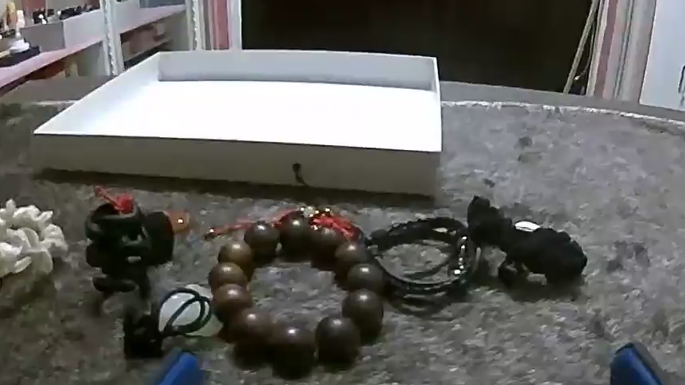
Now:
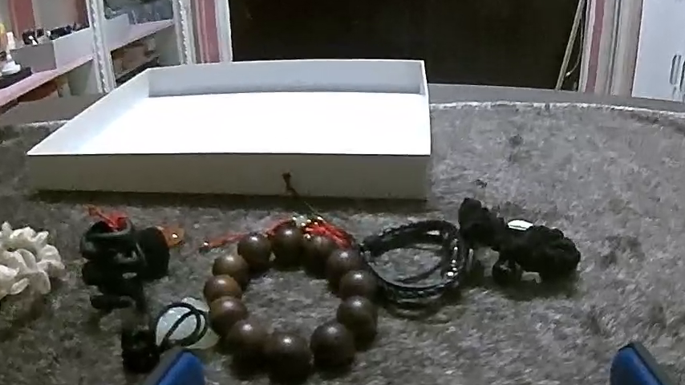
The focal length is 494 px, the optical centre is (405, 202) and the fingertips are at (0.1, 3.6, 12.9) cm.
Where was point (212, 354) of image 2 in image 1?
[215, 342]
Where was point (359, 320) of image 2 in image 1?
[365, 314]
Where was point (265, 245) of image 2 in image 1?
[272, 235]
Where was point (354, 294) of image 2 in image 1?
[360, 288]
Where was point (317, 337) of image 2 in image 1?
[322, 329]
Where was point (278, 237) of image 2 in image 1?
[285, 227]
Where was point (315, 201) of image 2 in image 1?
[324, 193]
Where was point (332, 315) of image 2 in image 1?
[338, 308]
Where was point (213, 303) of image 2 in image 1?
[218, 290]
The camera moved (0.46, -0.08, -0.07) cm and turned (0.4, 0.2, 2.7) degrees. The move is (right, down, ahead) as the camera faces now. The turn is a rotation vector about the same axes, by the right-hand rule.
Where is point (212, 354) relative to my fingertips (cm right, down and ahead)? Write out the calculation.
Same point in image 1: (215, 342)
Lens distortion: too large to triangulate
Depth by eye ~ 20.6 cm
Right of the camera ~ -8.8 cm
Down from the camera ~ 7.0 cm
From the fingertips = (right, down, depth) - fingertips = (-8.8, 7.0, 20.6) - (0.1, 3.6, 12.9) = (-8.9, 3.4, 7.7) cm
Between the fingers? no
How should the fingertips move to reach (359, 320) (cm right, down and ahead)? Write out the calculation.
Same point in image 1: (365, 314)
Lens distortion: small
Corrected for the turn = (365, 314) rotated by (-0.4, -0.2, -2.7) degrees = (369, 319)
Disparity in x = 369 - 359 = 10 px
Pixels from centre = 369 - 405 = -36 px
Depth = (focal length * move right - pixels from centre * move ahead) / disparity = (494 * 0.46 - (-36) * (-0.07)) / 10 = (227.24 - 2.52) / 10 = 224.72 / 10 = 22.5 cm
Right of the camera ~ -2.1 cm
Down from the camera ~ 5.5 cm
From the fingertips = (right, down, depth) - fingertips = (-2.1, 5.5, 22.5) - (0.1, 3.6, 12.9) = (-2.2, 1.9, 9.6) cm
Between the fingers? no
